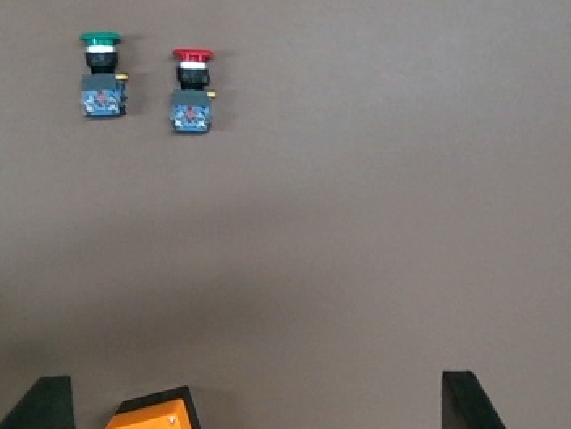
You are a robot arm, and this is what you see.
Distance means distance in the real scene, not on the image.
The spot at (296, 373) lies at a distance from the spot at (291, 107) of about 26.5 cm.
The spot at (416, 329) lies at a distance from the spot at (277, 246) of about 16.1 cm.
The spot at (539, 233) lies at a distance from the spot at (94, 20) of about 48.2 cm.
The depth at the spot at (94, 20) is 59.5 cm.
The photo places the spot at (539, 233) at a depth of 61.4 cm.
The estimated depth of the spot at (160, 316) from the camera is 63.8 cm.
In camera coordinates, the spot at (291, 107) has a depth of 60.2 cm.
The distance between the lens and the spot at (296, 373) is 64.3 cm.
